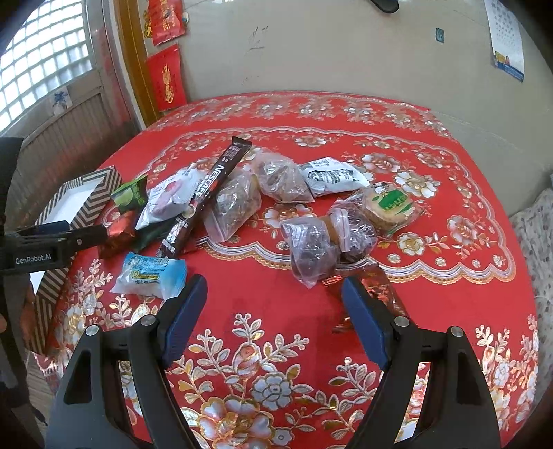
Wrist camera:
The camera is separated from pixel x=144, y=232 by 19.7 centimeters.
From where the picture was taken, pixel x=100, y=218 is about 25.0 centimeters away.
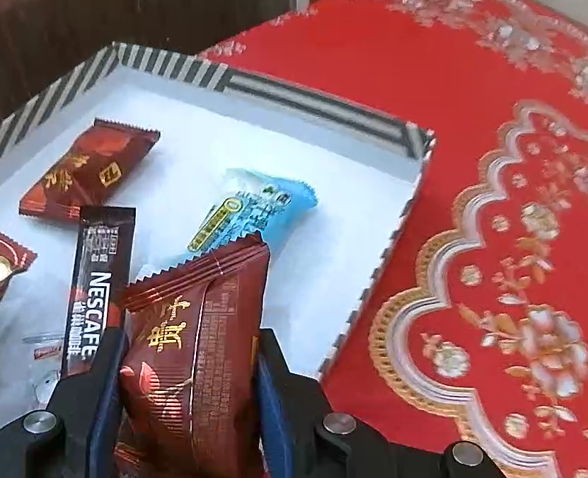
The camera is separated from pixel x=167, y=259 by 19.7 centimeters.
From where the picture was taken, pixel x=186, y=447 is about 9.1 centimeters away.
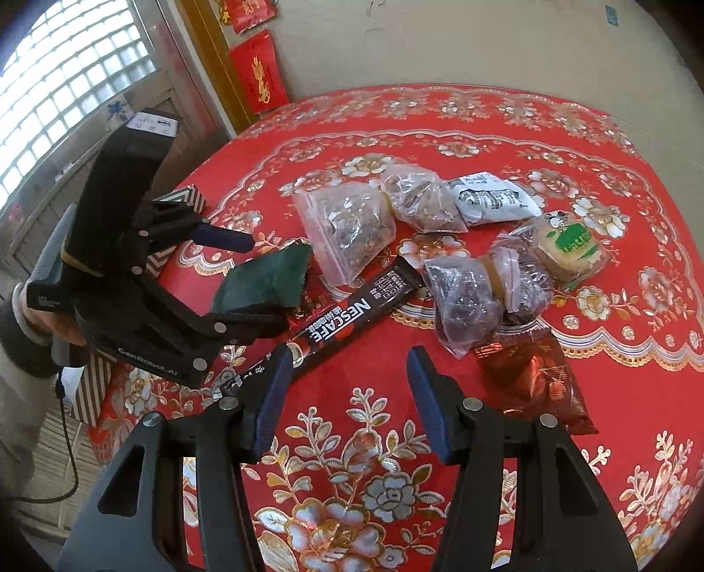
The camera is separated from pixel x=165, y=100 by 48.3 centimeters.
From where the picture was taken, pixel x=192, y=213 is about 19.3 centimeters away.
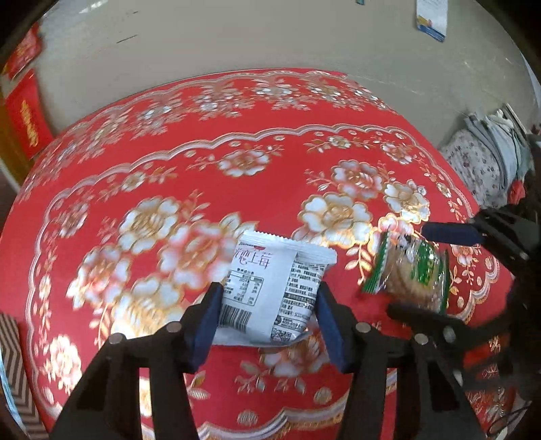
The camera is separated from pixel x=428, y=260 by 11.9 centimeters.
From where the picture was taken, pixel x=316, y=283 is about 10.9 centimeters away.
